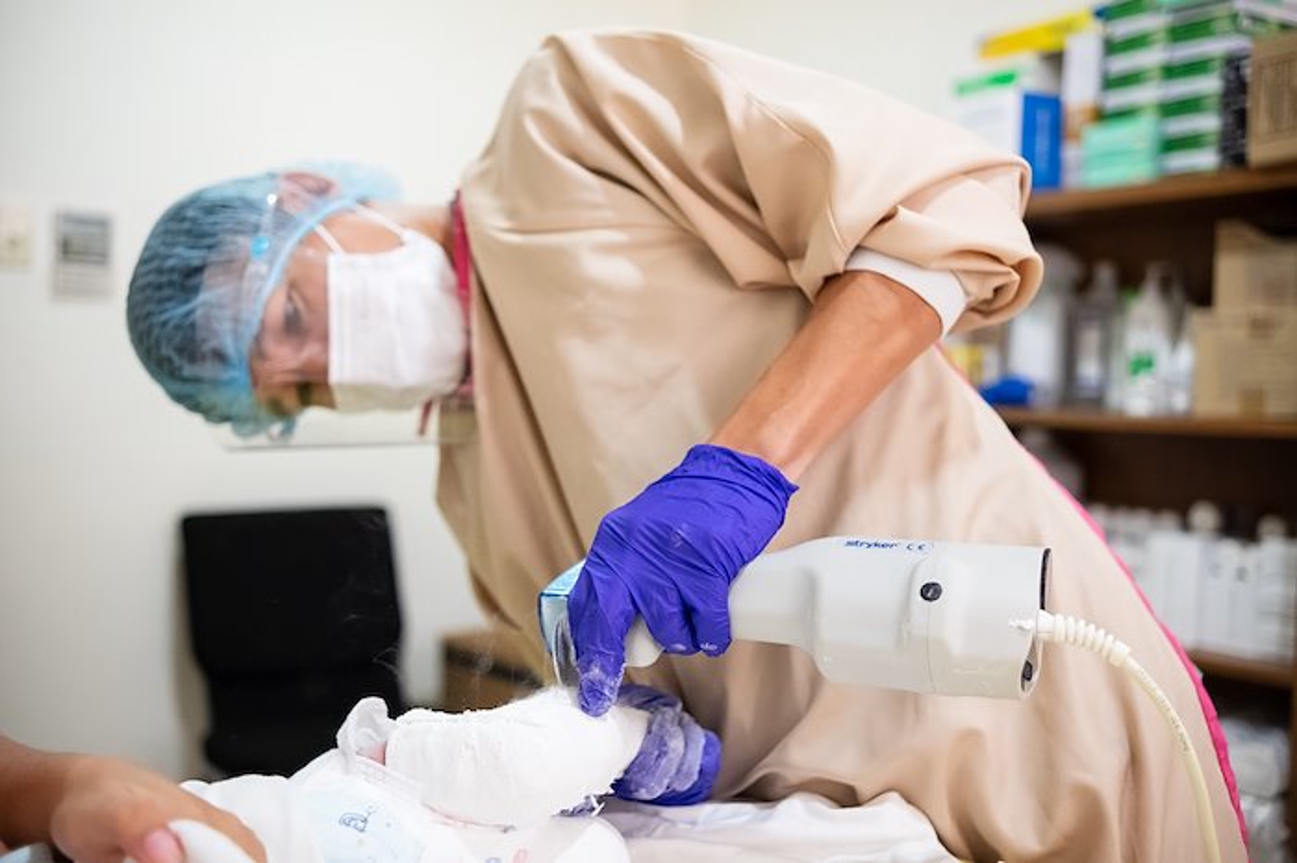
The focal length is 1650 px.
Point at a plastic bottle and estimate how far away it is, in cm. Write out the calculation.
Pixel: (1044, 330)
Edges: (1032, 406), (1058, 247)
Size in pixels = √((1058 − 1032)² + (406 − 247)²) = 161 px
True size ≈ 25.9 cm
Distance from the camera = focal length × true size ÷ size in pixels = 1650 × 25.9 ÷ 161 = 265.4 cm
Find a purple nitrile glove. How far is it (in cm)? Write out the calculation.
Pixel: (673, 563)
Edges: (580, 704), (760, 460)
Size in pixels = √((760 − 580)² + (704 − 460)²) = 303 px
True size ≈ 20.4 cm
Distance from the camera = focal length × true size ÷ size in pixels = 1650 × 20.4 ÷ 303 = 111.1 cm
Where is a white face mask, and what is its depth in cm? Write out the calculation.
Pixel: (393, 325)
Edges: (390, 221), (393, 410)
Size in pixels = √((393 − 390)² + (410 − 221)²) = 189 px
True size ≈ 15.7 cm
Distance from the camera = focal length × true size ÷ size in pixels = 1650 × 15.7 ÷ 189 = 137.1 cm
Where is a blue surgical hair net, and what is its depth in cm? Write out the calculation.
Pixel: (228, 282)
Edges: (163, 387), (302, 163)
Size in pixels = √((302 − 163)² + (387 − 163)²) = 264 px
True size ≈ 21.1 cm
Distance from the camera = focal length × true size ÷ size in pixels = 1650 × 21.1 ÷ 264 = 131.9 cm
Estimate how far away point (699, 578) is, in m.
1.108
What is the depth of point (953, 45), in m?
2.818
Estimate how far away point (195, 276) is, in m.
1.313
